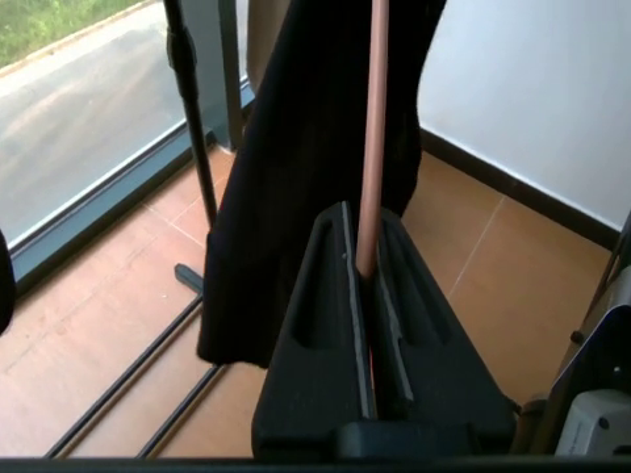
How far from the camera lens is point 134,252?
4.216ft

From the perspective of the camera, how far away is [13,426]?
1001mm

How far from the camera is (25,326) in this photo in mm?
1136

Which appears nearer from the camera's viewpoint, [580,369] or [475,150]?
[580,369]

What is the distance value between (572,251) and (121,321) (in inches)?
55.17

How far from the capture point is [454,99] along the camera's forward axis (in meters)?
1.358

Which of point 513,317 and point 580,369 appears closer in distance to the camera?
point 580,369

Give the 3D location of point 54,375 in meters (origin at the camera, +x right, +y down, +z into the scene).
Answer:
(-0.655, 0.348, 1.071)

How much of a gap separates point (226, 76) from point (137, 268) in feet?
2.062

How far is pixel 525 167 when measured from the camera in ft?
4.497

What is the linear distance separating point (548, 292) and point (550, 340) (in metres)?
0.161

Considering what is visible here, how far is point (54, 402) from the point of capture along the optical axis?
1.036 m

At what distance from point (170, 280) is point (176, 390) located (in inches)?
12.55

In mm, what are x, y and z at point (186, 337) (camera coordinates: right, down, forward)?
(-350, 271, 1153)

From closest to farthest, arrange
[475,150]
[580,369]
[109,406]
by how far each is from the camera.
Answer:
[580,369], [109,406], [475,150]

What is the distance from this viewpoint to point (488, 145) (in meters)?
1.398

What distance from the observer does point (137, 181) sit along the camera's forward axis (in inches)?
53.71

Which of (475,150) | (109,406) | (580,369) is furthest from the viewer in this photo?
(475,150)

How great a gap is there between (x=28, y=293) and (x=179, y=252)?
41.5cm

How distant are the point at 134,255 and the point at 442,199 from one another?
1.015 m

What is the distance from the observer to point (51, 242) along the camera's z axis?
4.002 feet

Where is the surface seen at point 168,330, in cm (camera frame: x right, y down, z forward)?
(-39.2, 25.1, 114.1)
